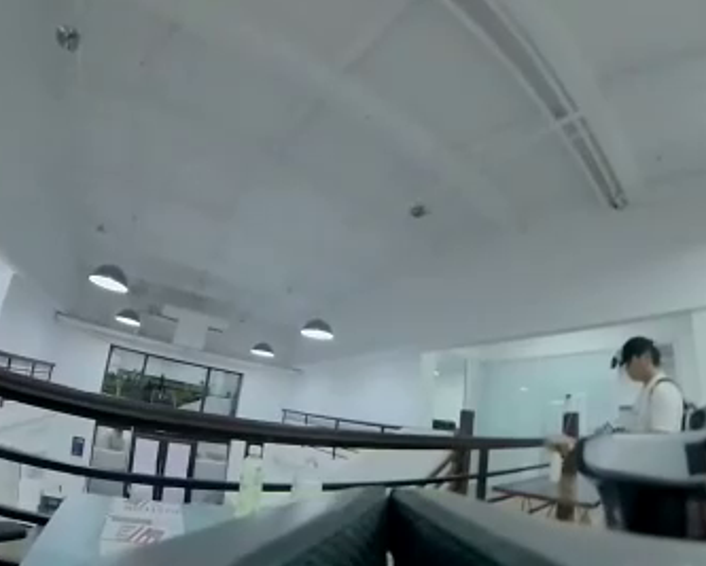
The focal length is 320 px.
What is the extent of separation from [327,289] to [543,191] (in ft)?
14.939

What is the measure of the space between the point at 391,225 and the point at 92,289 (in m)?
6.868

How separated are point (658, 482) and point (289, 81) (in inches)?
134.52

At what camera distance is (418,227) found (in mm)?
4640

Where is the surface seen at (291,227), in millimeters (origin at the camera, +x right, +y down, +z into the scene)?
(-950, -861, 4989)

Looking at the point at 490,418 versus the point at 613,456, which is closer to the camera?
the point at 613,456

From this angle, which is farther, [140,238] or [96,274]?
[140,238]

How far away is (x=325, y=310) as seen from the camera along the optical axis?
7.482 metres

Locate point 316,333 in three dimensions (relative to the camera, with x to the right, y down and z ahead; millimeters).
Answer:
(-619, 857, 5395)

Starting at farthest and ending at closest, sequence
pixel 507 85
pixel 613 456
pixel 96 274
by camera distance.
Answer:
pixel 96 274 → pixel 507 85 → pixel 613 456

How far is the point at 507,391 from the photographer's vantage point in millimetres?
5131

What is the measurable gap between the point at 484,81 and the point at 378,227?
8.479ft

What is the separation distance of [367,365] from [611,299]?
175.53 inches

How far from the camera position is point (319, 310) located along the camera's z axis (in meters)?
7.791

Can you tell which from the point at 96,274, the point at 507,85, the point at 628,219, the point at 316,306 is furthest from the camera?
the point at 316,306

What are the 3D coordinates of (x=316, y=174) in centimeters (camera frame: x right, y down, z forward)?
(-44.7, -133.1, 392.2)

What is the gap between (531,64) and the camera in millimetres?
2092

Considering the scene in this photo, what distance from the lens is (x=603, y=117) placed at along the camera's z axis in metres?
2.229

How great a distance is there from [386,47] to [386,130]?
0.855 metres

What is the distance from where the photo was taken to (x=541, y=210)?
381.6cm

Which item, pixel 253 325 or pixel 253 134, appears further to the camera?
pixel 253 325

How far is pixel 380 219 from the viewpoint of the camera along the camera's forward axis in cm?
457.1

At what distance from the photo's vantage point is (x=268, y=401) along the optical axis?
23.069 feet
